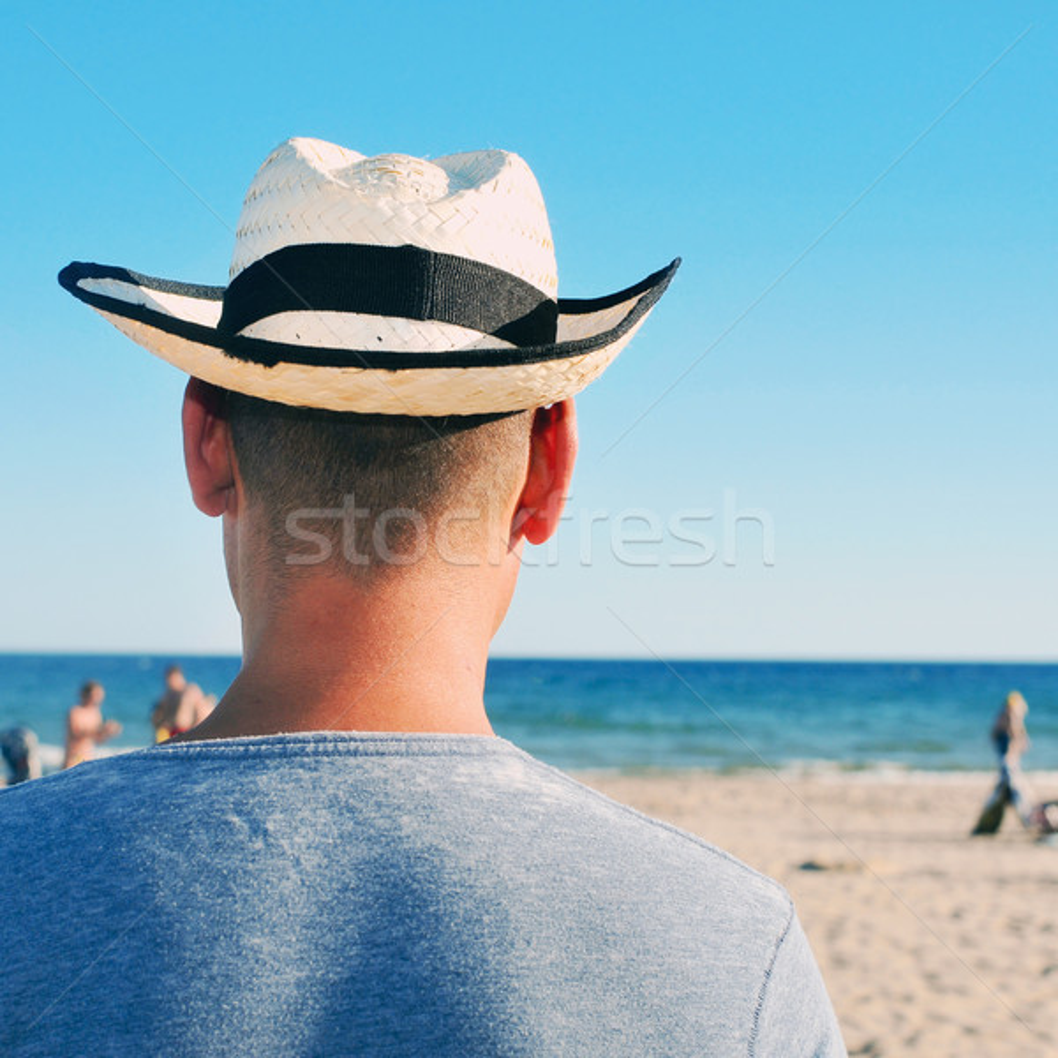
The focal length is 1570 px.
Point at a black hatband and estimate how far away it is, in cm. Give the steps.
Position in the image: (390, 290)
Edges: (235, 279), (556, 304)
Span in the image = √((556 - 235)² + (304 - 279)²) = 322 px
Actual span ≈ 15.9 cm
Depth = focal length · actual span / span in the image = 1570 · 15.9 / 322 = 77.5 cm
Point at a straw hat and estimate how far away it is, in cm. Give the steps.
Position in the image: (381, 288)
Edges: (59, 277), (656, 293)
Span in the image = √((656 - 59)² + (293 - 277)²) = 597 px
Actual span ≈ 29.7 cm
Depth = focal length · actual span / span in the image = 1570 · 29.7 / 597 = 78.1 cm
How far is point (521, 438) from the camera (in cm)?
76.7
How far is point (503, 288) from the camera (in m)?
0.786
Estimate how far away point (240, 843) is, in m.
0.622
